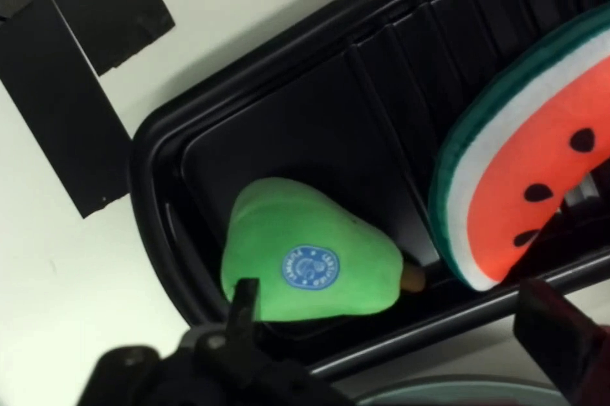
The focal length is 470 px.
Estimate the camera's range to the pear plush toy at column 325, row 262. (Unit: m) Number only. 0.179
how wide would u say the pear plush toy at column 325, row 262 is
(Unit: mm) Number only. 73
